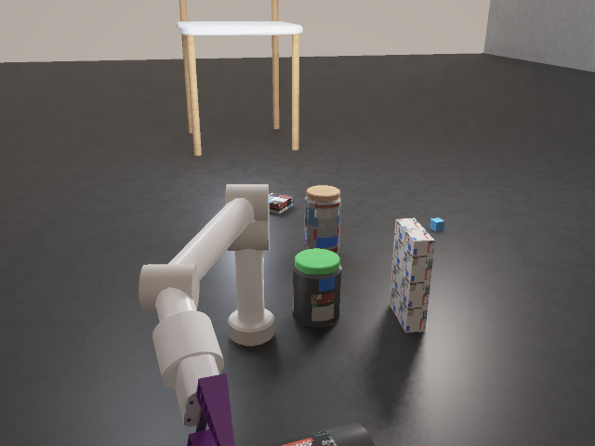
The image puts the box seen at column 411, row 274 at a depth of 0.935 m.
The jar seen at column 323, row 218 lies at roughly 1.215 m from the camera.
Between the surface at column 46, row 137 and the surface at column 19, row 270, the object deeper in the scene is the surface at column 46, row 137.
